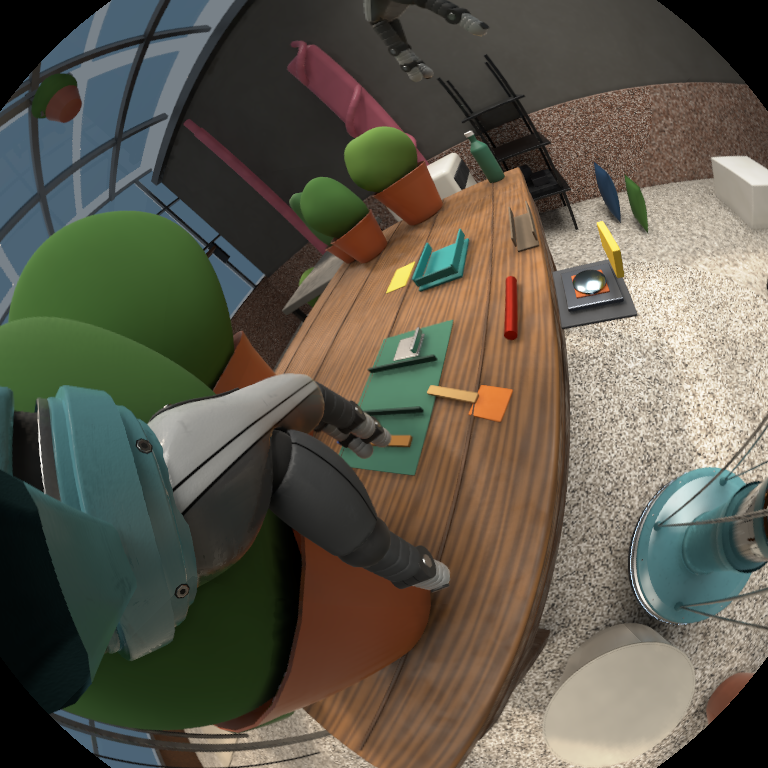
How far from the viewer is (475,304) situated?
1.665 ft

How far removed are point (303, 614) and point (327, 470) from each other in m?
0.092

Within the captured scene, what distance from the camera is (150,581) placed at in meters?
0.027

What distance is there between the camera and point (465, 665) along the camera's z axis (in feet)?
0.597

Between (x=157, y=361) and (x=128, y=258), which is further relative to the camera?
(x=128, y=258)

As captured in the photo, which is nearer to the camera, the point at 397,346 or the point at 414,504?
the point at 414,504

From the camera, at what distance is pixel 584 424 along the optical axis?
99.2 centimetres

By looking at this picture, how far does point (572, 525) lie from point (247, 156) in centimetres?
413.5

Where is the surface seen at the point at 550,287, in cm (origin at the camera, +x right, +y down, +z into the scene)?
(28.9, -16.7, 41.4)

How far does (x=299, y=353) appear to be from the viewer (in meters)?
0.967

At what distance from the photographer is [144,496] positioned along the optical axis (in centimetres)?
3.5

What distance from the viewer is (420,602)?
0.226 metres

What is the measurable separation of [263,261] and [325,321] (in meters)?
3.595

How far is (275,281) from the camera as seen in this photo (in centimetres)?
399.6

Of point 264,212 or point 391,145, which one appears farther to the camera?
point 264,212

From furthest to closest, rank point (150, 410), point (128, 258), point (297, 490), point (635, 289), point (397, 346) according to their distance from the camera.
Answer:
point (635, 289) > point (397, 346) > point (128, 258) > point (150, 410) > point (297, 490)

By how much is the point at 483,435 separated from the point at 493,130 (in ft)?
8.359

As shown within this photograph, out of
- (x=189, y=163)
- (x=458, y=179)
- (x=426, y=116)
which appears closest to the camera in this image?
(x=458, y=179)

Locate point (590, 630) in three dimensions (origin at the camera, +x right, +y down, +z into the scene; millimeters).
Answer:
(706, 843, 515)

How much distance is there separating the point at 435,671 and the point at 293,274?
168.25 inches

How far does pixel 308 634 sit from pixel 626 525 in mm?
1131

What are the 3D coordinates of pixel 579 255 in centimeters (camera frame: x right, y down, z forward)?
(133.4, -87.7, 147.6)

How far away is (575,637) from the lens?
532 millimetres
